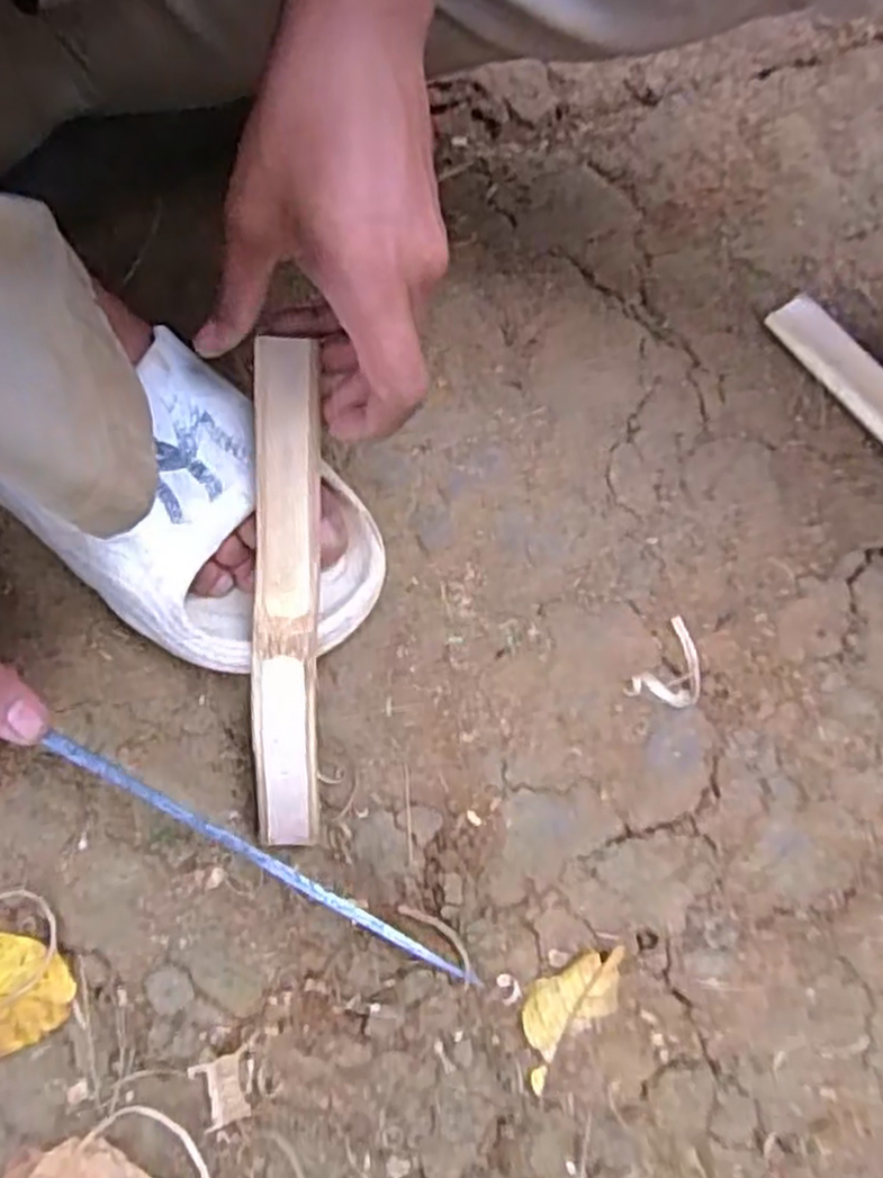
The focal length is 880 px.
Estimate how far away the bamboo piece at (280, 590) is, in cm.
36.3
